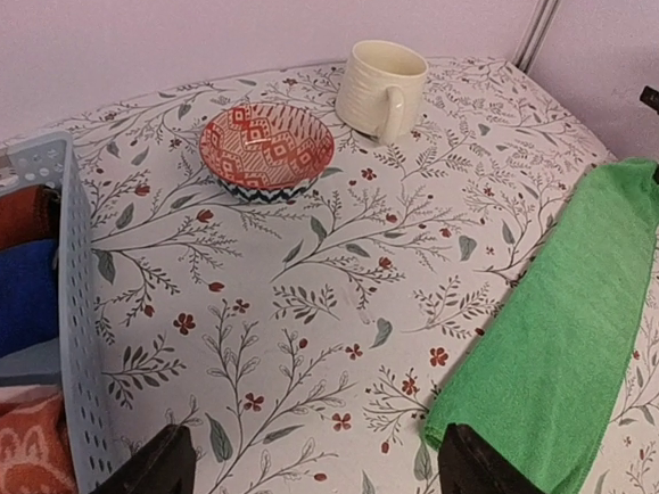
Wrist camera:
Input: Range to the spot at pixel (285, 169)? Reply in plain English.
Output: Approximately 14.6 inches.
Input: Range to the spot at pixel (87, 33)? Reply in plain English.
Output: Approximately 13.1 inches.
Input: Range to the spot at pixel (485, 408)? Reply in plain English.
Output: Approximately 10.3 inches.
Input: Range to the spot at pixel (626, 141)? Reply in plain English.
Output: Approximately 22.2 inches.
